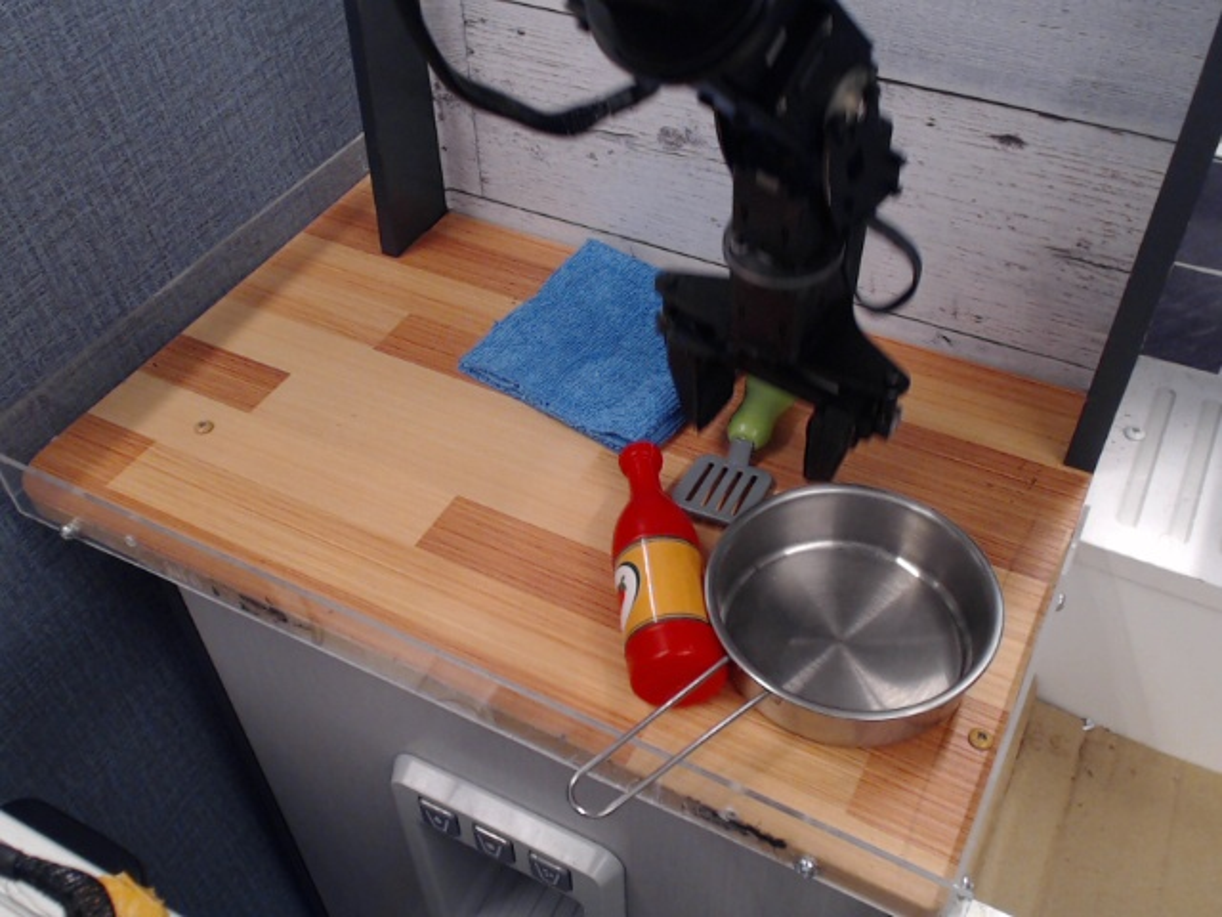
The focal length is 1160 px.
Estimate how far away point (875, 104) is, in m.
0.33
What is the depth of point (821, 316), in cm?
41.1
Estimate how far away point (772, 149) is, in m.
0.36
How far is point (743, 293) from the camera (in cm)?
39.9
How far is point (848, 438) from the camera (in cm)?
42.1
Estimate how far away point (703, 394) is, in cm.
46.4
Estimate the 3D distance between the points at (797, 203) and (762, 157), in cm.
2.0
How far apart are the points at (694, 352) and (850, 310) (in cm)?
6.0
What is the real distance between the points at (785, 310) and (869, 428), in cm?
6.1
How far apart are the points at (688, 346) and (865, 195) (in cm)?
10.2
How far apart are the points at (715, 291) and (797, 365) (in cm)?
4.6
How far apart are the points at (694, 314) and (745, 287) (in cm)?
3.8
